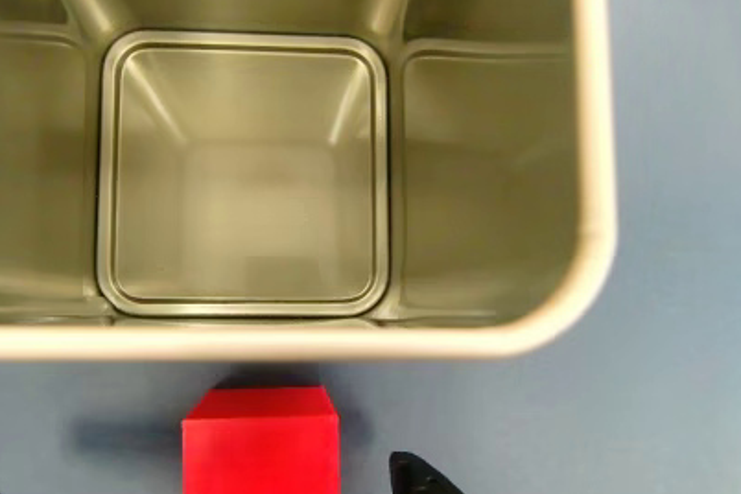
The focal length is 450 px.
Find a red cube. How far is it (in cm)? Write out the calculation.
Location: (258, 446)
Edge pixels: (183, 485), (337, 482)
Size in the image = √((337 − 183)² + (485 − 482)²) = 154 px
True size ≈ 3.7 cm
Distance from the camera = focal length × true size / size in the image = 450 × 3.7 / 154 = 10.8 cm
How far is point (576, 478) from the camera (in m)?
0.151
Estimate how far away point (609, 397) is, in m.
0.152
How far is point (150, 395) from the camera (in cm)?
14.6
